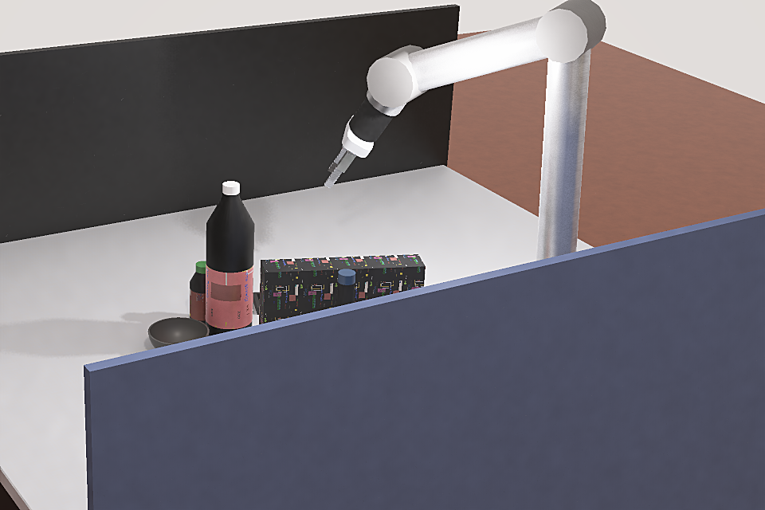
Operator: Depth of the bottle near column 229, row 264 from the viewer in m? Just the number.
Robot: 2.61
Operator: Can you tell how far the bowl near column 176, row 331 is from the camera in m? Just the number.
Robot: 2.69
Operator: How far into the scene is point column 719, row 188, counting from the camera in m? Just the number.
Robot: 6.26
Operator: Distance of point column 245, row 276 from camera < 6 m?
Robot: Yes
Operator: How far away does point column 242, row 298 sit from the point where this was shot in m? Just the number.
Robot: 2.65
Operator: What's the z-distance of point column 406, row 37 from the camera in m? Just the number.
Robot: 3.45
